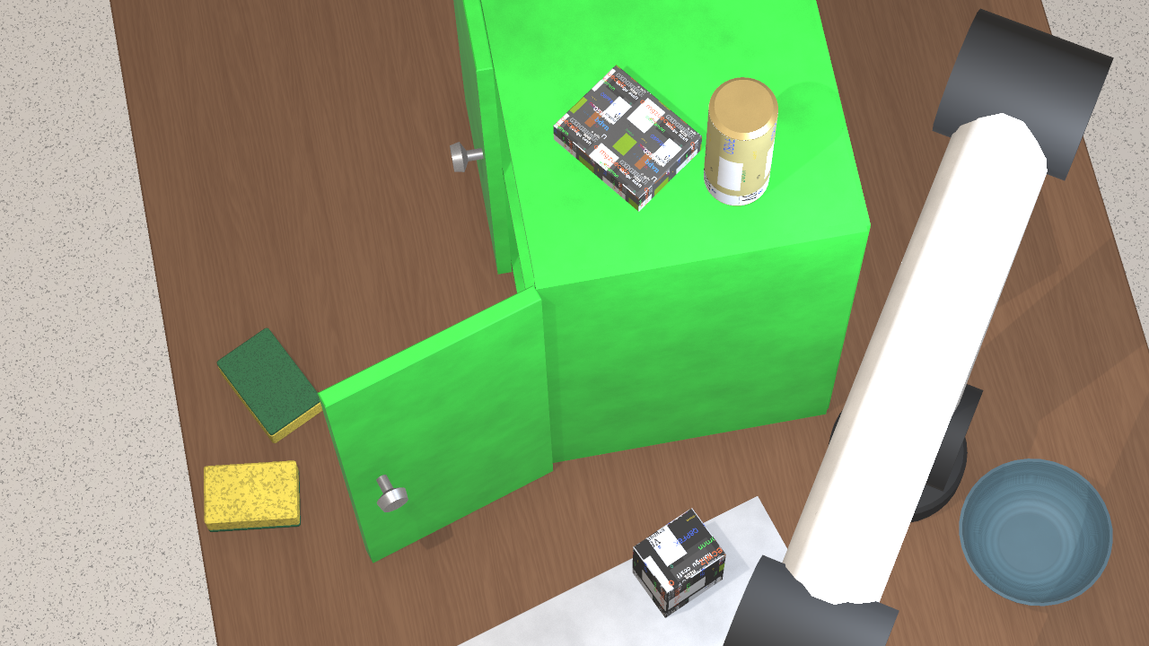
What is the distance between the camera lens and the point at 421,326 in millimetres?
2604

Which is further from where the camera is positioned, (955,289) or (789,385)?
(789,385)

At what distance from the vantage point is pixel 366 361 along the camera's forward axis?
8.502 ft

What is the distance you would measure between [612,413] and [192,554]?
3.172 feet

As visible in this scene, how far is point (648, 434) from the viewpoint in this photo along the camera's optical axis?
8.284 feet

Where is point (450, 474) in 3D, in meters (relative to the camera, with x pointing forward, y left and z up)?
(2.399, 0.111, -0.136)

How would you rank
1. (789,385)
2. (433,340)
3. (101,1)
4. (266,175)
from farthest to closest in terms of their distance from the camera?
1. (101,1)
2. (266,175)
3. (789,385)
4. (433,340)

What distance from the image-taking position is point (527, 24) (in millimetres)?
2216

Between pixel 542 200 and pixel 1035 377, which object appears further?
pixel 1035 377

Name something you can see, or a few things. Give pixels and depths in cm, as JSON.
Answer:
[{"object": "sponge", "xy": [251, 496], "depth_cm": 251.1}, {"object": "bowl", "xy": [1036, 532], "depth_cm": 251.7}]

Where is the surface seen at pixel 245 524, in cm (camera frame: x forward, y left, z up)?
(251.4, 30.9, -18.9)

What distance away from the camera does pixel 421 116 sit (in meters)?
2.68

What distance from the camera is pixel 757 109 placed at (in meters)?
2.04

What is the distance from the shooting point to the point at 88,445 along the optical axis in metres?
3.30

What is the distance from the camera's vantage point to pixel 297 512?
2.51 metres

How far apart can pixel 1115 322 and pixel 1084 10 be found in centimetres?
100.2

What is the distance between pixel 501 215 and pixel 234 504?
0.37 meters

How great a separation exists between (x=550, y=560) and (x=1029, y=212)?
2.296 ft
